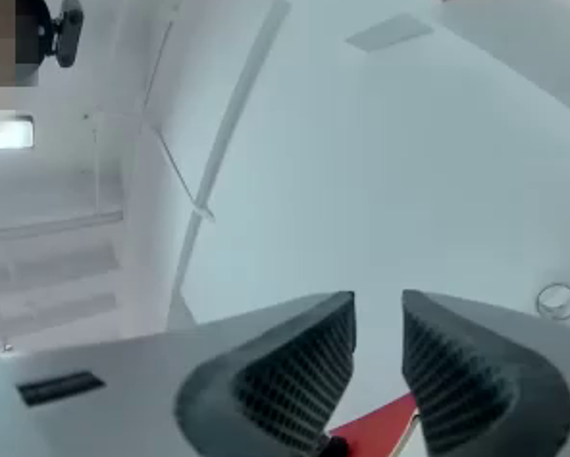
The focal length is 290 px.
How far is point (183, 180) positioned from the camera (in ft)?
6.354

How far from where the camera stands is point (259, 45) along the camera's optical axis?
3.789 feet

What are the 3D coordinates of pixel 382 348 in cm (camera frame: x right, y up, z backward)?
(36.4, -49.6, -113.6)

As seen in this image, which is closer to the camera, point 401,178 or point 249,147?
point 401,178

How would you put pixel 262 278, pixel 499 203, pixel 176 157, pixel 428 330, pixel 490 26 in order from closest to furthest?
pixel 428 330 → pixel 490 26 → pixel 499 203 → pixel 262 278 → pixel 176 157

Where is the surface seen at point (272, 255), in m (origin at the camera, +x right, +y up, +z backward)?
(-0.063, -0.134, -1.505)

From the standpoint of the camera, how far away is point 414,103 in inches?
29.85

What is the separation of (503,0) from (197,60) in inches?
62.76

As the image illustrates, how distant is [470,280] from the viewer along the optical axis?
0.786 meters

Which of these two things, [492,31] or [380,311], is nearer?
[492,31]

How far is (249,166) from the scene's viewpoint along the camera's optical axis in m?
1.469

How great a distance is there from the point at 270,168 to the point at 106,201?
2.787 m

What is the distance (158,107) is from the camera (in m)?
2.052

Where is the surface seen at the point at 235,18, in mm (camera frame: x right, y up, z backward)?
(-295, 978, -1200)

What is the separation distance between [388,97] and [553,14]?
54.9 cm

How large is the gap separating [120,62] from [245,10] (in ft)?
4.266

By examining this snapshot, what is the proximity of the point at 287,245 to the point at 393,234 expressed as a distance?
56.9 centimetres

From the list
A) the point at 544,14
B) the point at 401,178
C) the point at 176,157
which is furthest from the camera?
the point at 176,157

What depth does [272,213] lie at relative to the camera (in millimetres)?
1417

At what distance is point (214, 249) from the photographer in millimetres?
1967

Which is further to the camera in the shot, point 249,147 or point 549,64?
point 249,147

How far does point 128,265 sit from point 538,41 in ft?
14.371

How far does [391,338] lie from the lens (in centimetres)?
108.3
